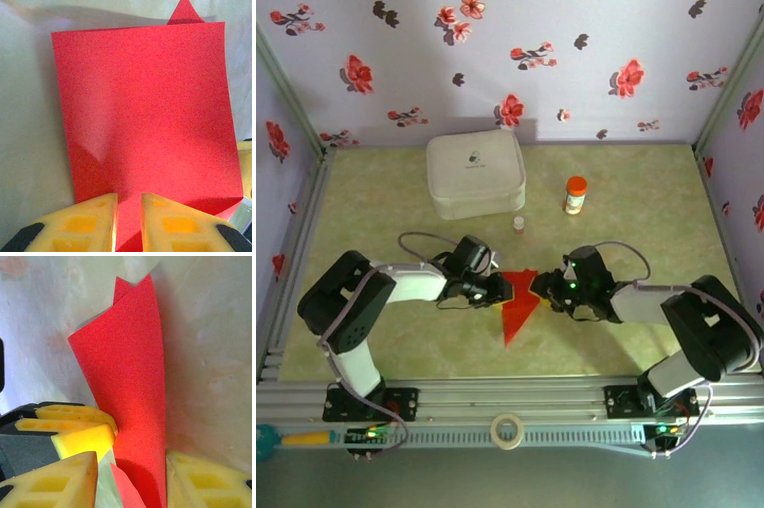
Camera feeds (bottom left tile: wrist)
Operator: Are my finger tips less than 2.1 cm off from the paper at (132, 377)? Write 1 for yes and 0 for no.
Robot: 0
